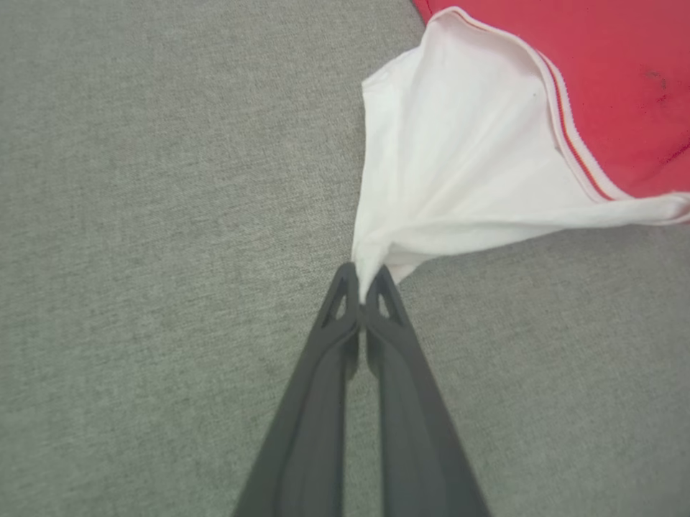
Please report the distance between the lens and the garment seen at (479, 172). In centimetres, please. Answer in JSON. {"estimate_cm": 14.7}
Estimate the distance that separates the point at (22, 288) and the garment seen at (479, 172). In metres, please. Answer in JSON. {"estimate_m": 0.194}
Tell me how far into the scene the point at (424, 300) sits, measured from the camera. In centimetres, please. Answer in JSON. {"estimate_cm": 14.4}
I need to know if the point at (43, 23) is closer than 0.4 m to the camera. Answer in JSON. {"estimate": true}
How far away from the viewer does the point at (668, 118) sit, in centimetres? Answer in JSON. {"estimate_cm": 16.6}
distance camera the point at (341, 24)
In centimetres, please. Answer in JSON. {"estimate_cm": 19.5}
